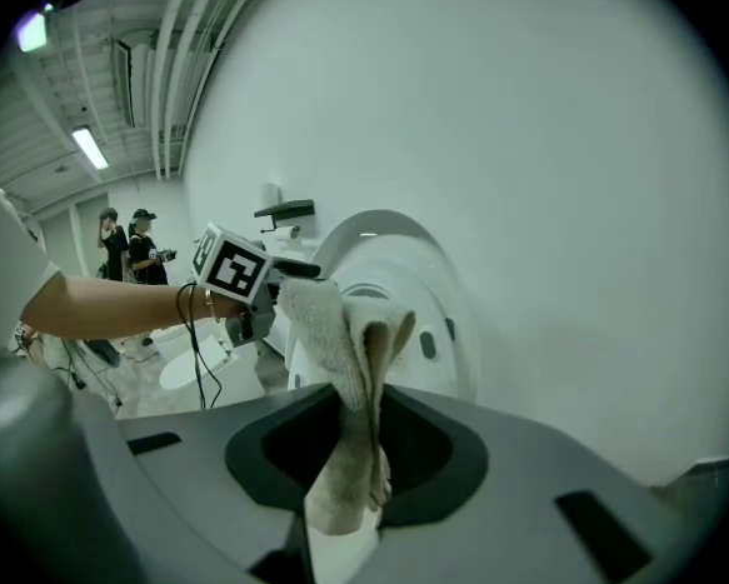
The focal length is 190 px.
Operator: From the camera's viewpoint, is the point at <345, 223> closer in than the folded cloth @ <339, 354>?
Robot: No
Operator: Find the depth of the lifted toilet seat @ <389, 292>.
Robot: 29.4 centimetres
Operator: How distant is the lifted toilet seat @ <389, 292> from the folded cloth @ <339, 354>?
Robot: 20.8 centimetres
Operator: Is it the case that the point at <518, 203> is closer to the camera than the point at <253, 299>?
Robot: No
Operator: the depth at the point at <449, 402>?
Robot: 7.6 centimetres
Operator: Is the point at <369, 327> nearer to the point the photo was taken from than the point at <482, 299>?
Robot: Yes
